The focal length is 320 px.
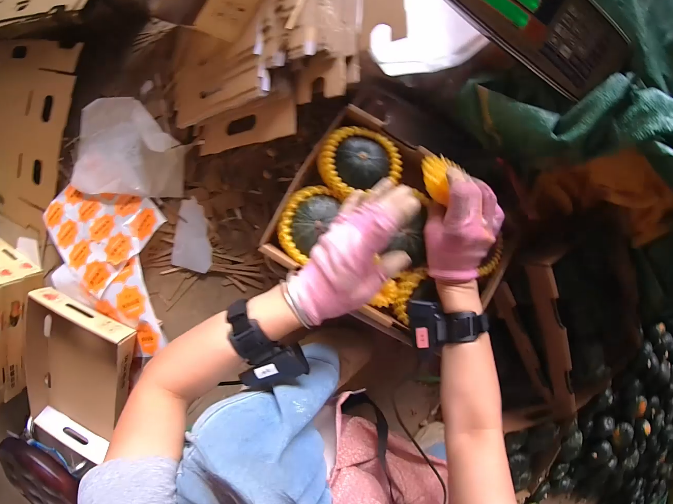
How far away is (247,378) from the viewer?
1.051 feet

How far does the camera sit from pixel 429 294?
15.67 inches

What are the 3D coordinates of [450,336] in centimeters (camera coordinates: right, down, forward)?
(13.4, 9.7, 34.6)

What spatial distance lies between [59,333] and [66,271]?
0.398 feet

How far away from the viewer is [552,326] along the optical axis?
39.5 centimetres

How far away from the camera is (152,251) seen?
1.685 feet

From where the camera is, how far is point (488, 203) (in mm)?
321

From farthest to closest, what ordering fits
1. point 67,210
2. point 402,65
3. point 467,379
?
point 67,210 > point 402,65 > point 467,379

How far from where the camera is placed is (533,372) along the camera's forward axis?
1.557 ft

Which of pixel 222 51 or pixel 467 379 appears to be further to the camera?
pixel 222 51

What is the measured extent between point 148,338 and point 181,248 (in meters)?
0.170

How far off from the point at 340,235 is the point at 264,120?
7.73 inches

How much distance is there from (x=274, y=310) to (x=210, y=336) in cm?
7.1

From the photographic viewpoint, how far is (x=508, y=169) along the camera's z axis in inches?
15.76

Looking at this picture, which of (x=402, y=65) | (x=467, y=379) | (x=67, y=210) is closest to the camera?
(x=467, y=379)

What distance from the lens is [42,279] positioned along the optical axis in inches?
17.98

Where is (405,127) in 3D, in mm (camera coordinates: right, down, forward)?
(112, -199, 471)

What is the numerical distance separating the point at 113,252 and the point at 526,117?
0.629m

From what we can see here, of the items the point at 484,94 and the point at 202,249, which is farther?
the point at 202,249

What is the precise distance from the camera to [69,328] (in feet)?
1.336

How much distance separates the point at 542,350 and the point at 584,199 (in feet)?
0.869

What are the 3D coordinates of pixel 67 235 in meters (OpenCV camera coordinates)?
(-0.506, -0.038, 0.439)

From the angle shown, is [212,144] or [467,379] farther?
[212,144]
